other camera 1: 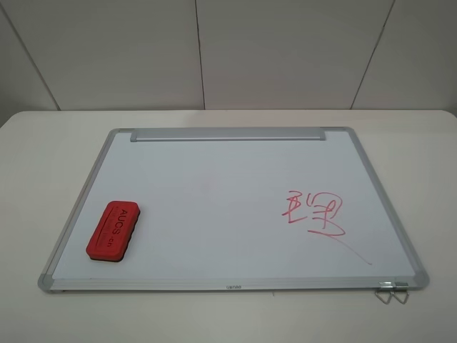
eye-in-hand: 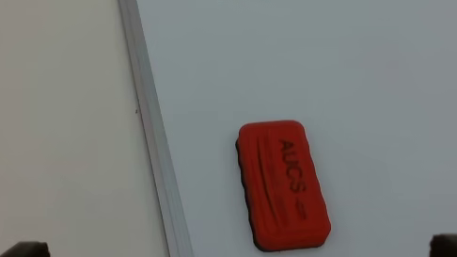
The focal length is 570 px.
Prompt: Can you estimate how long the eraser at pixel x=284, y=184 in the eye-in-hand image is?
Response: 10.8 centimetres

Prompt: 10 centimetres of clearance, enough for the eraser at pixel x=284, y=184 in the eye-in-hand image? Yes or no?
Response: Yes

